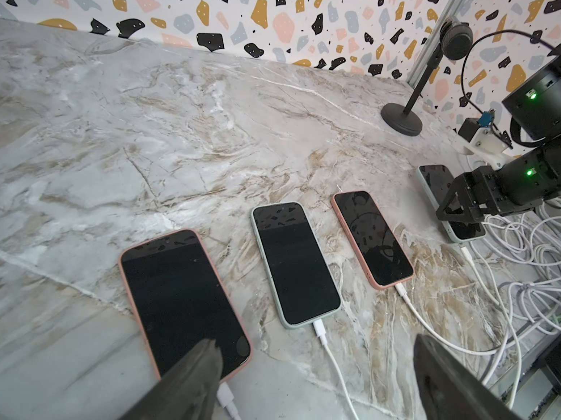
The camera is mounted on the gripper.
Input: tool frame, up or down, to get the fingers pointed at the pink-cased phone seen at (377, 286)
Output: down
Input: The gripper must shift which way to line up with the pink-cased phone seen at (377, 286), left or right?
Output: right
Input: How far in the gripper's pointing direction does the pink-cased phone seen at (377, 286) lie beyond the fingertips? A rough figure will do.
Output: 17 centimetres
